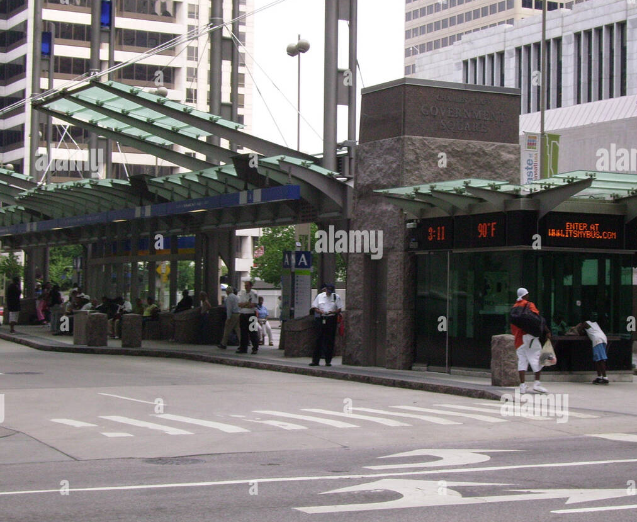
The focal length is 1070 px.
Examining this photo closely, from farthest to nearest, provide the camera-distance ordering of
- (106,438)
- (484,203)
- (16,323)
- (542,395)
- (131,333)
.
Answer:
1. (16,323)
2. (131,333)
3. (484,203)
4. (542,395)
5. (106,438)

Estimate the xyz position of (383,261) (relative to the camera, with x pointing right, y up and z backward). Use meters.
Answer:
(1.45, 0.00, -23.84)

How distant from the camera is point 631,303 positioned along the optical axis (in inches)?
853

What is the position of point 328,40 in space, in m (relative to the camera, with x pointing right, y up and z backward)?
(0.25, 5.65, -27.53)

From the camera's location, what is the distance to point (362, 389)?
19929mm

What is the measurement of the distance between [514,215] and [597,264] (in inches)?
89.4

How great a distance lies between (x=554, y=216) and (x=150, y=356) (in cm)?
1290

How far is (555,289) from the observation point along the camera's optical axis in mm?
21121

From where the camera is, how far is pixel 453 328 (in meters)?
22.1

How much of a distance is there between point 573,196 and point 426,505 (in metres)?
14.0

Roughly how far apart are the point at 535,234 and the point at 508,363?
302 cm

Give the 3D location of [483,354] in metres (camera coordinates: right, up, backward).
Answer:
(3.32, -1.88, -21.38)

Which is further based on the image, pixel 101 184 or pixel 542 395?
pixel 101 184

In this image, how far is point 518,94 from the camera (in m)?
24.1

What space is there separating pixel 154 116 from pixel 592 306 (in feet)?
43.7

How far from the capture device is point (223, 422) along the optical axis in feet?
47.1

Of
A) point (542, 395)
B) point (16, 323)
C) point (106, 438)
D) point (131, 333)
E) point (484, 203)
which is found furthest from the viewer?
point (16, 323)

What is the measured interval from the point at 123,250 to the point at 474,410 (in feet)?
86.5

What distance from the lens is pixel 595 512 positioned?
7798mm

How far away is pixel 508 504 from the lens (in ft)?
26.9

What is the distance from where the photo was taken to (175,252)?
120 feet

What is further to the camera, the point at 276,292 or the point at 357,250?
the point at 276,292

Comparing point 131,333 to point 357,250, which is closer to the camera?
point 357,250
